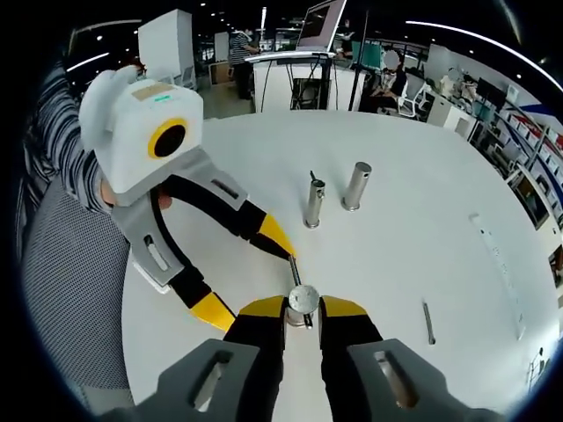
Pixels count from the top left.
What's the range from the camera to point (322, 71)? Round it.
22in
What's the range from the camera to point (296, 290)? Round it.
4in
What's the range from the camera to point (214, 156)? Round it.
12in
